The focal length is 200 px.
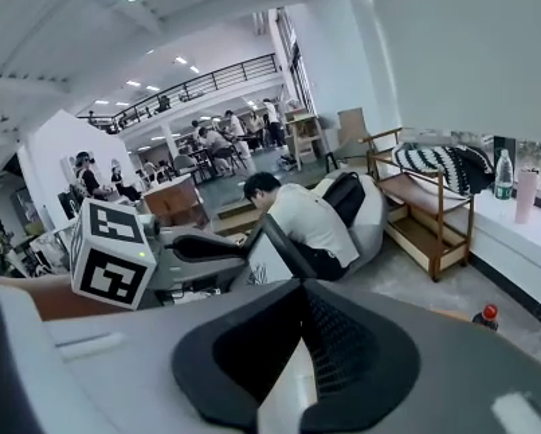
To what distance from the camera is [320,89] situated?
2.674 meters

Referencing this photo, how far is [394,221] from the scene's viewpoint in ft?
4.888

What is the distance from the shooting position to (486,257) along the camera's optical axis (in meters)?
0.746

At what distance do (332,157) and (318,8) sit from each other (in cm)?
179.5

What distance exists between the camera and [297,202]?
1.122m

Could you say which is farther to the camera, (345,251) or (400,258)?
(400,258)

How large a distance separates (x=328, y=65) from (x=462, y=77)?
182.4cm

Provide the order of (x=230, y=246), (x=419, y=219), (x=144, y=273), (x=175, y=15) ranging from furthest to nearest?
(x=175, y=15) → (x=419, y=219) → (x=230, y=246) → (x=144, y=273)

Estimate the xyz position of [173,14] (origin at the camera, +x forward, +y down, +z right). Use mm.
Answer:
(1819, -2552, -1423)

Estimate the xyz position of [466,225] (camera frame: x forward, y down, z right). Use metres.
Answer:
(0.849, 0.090, 1.107)

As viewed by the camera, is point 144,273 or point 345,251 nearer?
point 144,273

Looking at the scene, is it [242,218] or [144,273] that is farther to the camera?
[242,218]

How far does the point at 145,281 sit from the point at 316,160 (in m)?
3.320

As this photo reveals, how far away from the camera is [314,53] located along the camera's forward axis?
2259 millimetres

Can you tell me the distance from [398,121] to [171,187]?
272.4cm

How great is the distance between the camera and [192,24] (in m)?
1.917

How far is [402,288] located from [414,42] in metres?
1.642

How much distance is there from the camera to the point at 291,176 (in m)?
2.957

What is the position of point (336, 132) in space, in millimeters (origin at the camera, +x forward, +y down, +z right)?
(2605, -1197, 917)

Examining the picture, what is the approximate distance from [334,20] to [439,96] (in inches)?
53.59

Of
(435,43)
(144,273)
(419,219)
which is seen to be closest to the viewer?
(144,273)

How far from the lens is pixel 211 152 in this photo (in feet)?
14.082

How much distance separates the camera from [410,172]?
4.192ft
